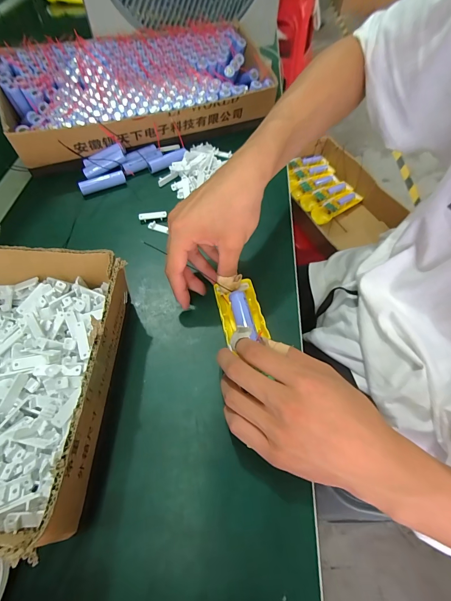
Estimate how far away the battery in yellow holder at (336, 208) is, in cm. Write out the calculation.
Edge pixels: (313, 221), (356, 193)
True span ≈ 14.1 cm
Apparent span = sqrt((356 - 313)^2 + (221 - 193)^2) = 51 px
Focal length ≈ 300 px
Depth = focal length * true span / apparent span = 300 * 14.1 / 51 = 82.9 cm
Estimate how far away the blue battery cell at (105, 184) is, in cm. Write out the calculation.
Edge pixels: (79, 190), (125, 176)
True span ≈ 7.0 cm
Apparent span = sqrt((125 - 79)^2 + (190 - 176)^2) = 48 px
Depth = focal length * true span / apparent span = 300 * 7.0 / 48 = 43.8 cm
